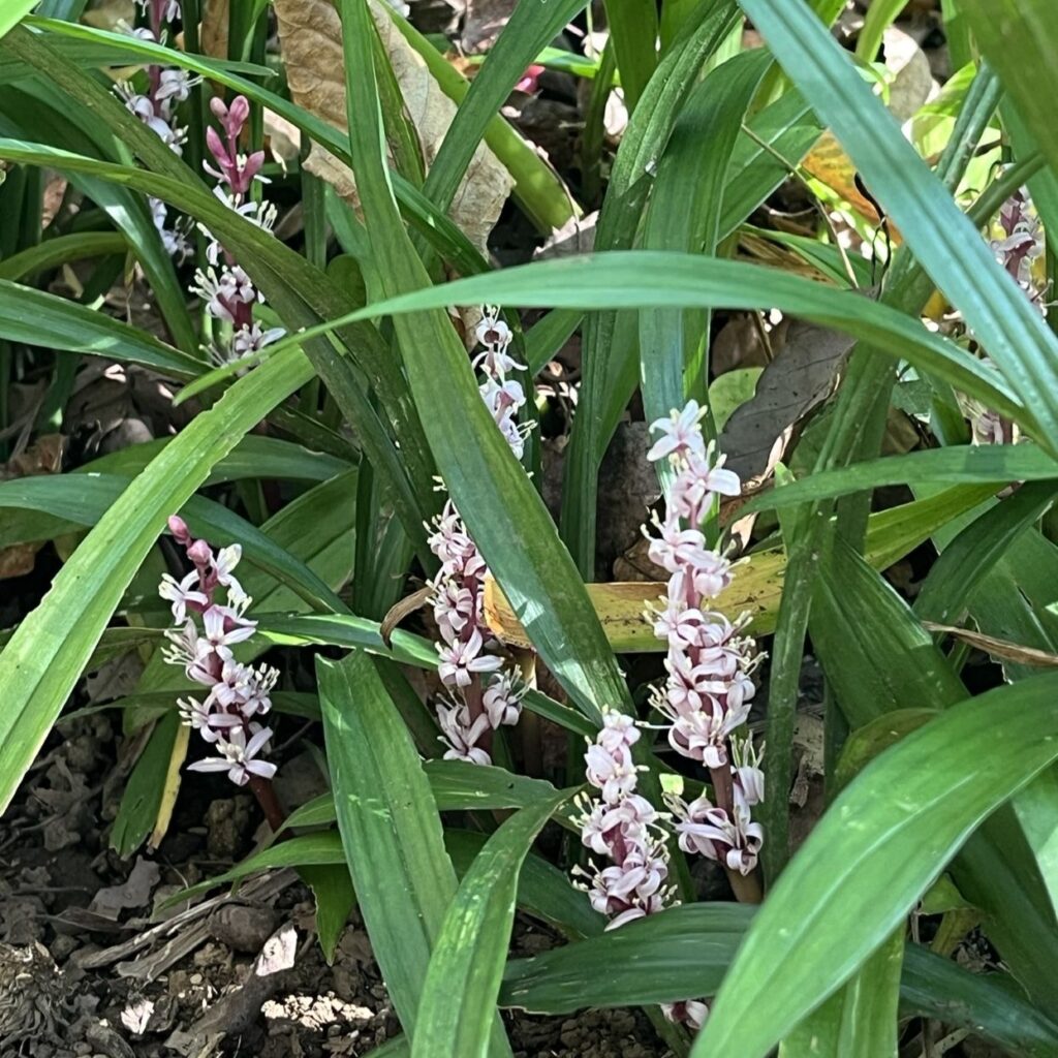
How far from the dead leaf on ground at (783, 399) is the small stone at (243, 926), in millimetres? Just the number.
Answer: 195
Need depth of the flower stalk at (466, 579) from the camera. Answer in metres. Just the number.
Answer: 0.413
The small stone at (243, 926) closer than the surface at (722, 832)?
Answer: No.
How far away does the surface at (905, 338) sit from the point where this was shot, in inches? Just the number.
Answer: 12.6
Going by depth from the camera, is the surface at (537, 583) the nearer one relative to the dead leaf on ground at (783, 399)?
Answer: Yes.
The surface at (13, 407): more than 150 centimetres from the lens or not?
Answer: No.
